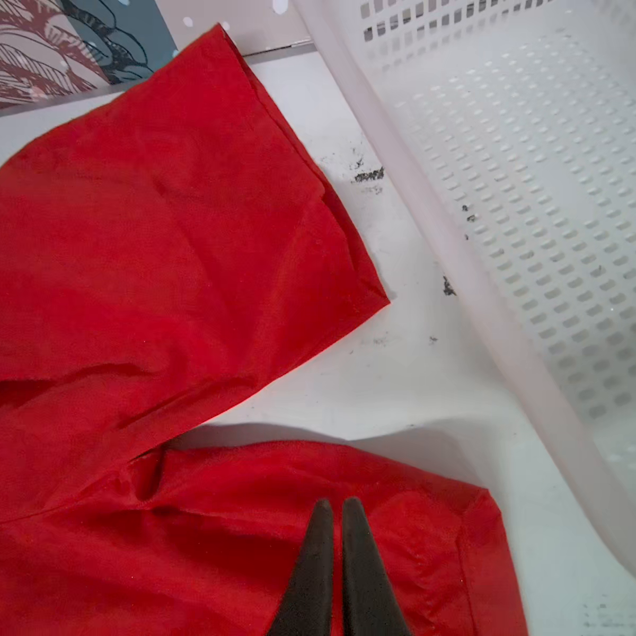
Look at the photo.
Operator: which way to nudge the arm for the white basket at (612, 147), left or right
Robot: The answer is right.
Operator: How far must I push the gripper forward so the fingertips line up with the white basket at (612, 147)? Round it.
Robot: Something like 21 centimetres.
